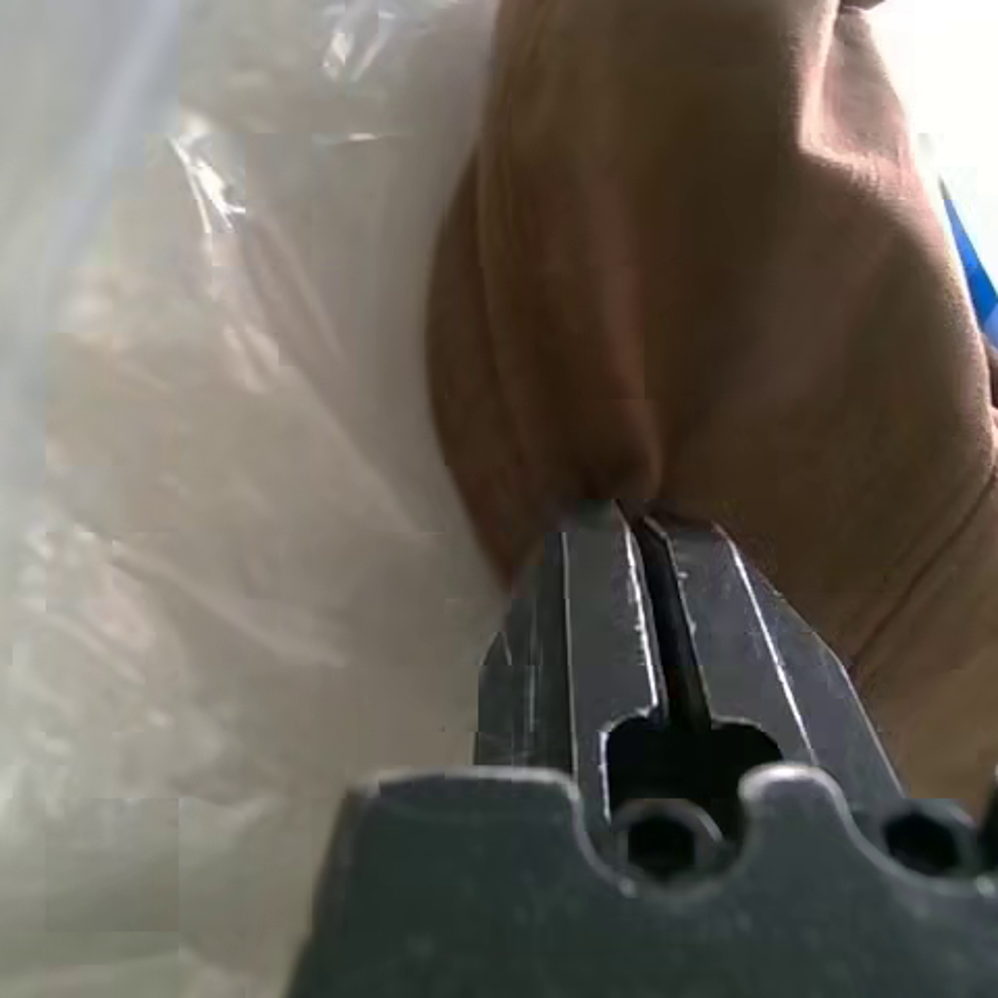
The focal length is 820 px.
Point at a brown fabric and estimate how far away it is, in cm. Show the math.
Location: (699, 312)
Edges: (488, 548), (963, 294)
Size in pixels = √((963 − 488)² + (548 − 294)²) = 539 px
True size ≈ 6.8 cm
Distance = focal length × true size / size in pixels = 820 × 6.8 / 539 = 10.3 cm
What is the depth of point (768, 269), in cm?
9.5
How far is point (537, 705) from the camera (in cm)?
6.3
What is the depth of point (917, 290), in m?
0.099
